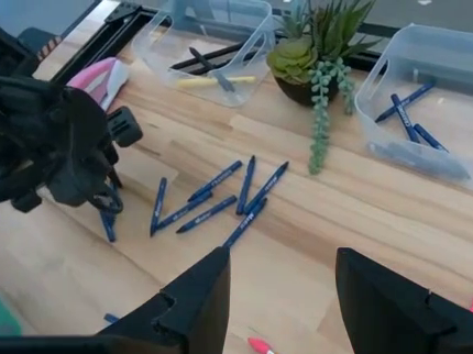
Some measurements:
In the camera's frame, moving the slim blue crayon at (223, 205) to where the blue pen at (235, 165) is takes 1.4 centimeters right, 5.3 centimeters up and 2.4 centimeters forward.
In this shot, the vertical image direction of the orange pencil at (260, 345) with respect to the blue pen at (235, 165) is down.
